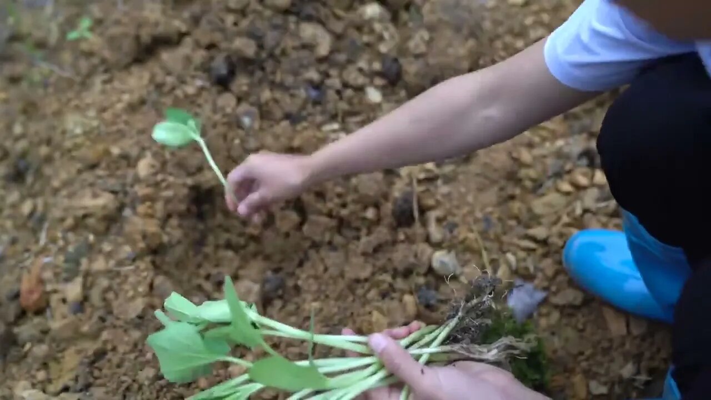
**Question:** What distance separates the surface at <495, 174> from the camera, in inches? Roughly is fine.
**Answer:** 42 inches

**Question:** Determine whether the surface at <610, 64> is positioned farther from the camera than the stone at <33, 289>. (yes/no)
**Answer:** No

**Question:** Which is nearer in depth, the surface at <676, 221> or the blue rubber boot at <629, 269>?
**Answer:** The surface at <676, 221>

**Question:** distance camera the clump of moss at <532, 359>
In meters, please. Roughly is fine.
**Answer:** 0.96 meters

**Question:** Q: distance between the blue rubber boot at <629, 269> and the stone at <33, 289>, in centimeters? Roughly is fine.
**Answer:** 60 centimeters

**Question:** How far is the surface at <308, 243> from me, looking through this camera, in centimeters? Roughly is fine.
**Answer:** 102 centimeters

